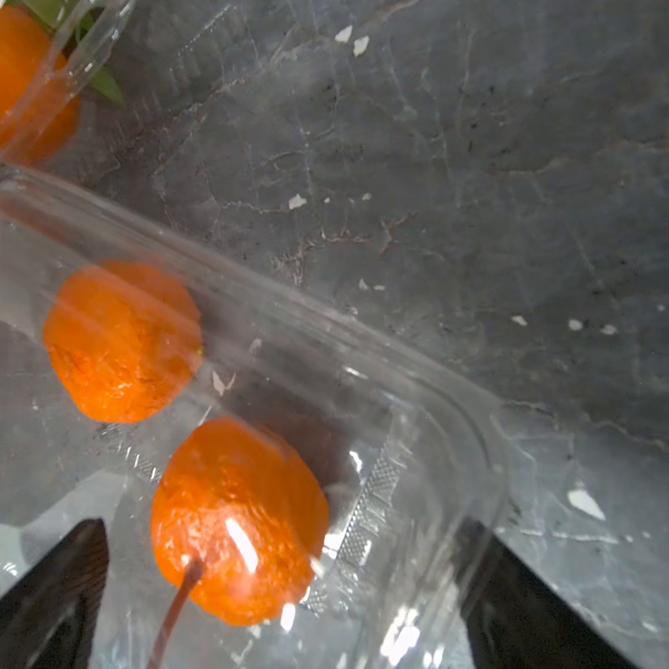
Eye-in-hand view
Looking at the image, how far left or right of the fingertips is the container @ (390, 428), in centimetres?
3.3 centimetres right, roughly.
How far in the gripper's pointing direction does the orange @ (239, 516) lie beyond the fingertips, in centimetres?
2.3 centimetres from the fingertips.
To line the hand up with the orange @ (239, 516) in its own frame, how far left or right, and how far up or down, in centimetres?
Move 1.5 centimetres left and 2.3 centimetres down.
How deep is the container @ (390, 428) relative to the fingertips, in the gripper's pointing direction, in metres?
0.045 metres in the pointing direction.
